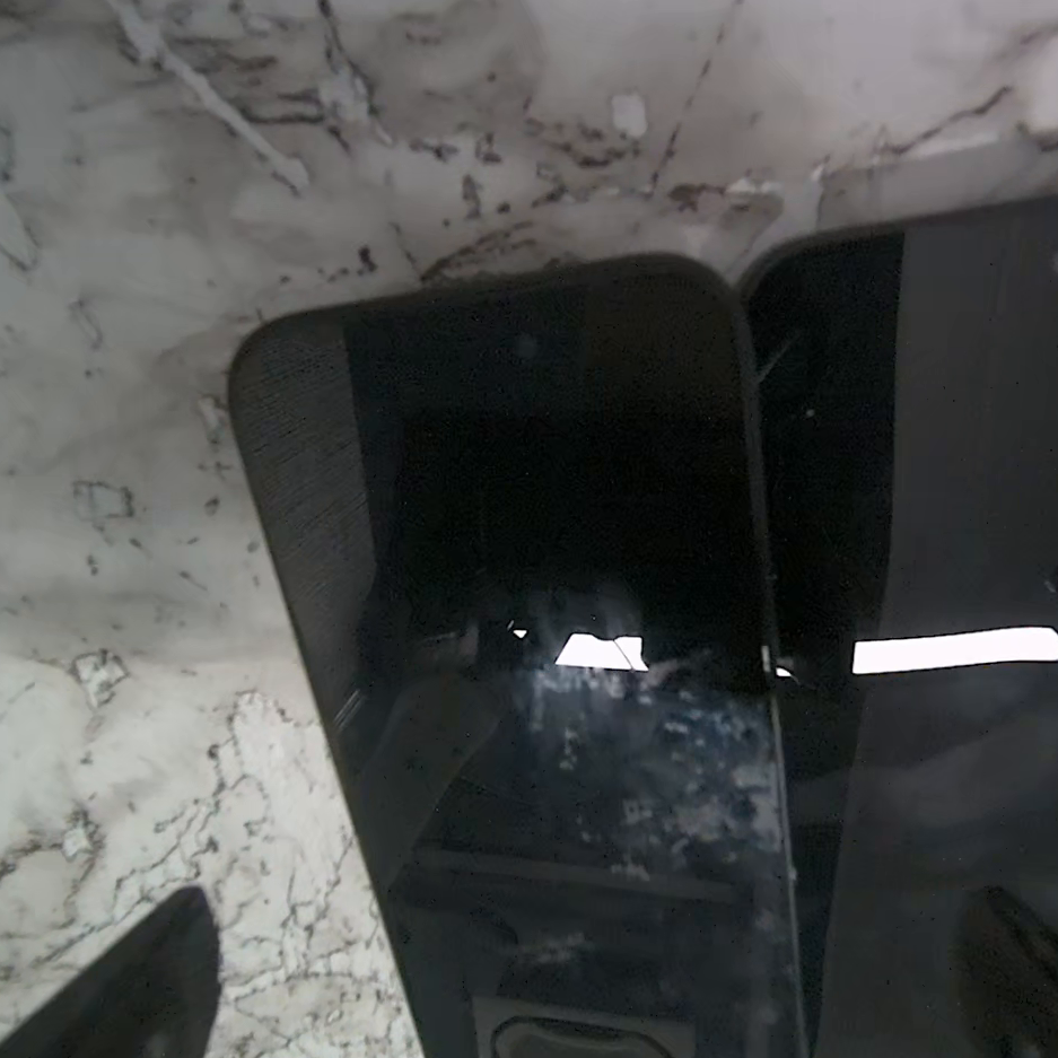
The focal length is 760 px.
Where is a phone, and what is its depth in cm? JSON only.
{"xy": [500, 457], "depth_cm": 10.3}
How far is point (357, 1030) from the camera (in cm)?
15.0
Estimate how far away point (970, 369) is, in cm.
10.2
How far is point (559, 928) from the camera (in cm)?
13.1
